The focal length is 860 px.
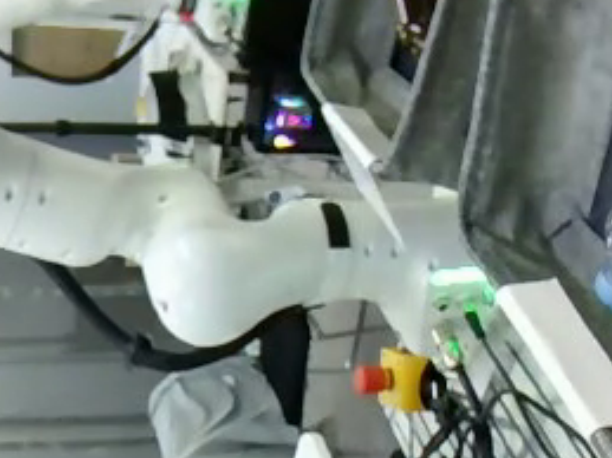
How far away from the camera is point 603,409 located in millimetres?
447

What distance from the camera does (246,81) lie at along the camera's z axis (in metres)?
2.090

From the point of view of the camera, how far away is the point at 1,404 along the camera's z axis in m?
3.581

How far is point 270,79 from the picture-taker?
2240mm

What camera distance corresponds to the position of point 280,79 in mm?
2229

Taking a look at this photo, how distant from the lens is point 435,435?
100.6 centimetres

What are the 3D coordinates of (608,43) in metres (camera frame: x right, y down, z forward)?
(0.202, -0.125, 0.543)

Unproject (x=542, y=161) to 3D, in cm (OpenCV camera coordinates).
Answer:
(16.7, -5.0, 59.6)

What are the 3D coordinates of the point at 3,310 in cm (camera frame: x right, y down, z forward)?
(-153.1, 39.7, 419.2)

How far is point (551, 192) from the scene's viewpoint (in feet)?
1.971

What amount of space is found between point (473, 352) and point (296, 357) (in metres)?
1.694

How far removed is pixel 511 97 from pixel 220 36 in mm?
1476

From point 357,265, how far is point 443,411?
0.233m

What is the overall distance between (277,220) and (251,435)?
184.3cm

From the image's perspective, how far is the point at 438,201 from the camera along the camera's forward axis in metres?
0.779

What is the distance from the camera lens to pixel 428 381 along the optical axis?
1054 mm
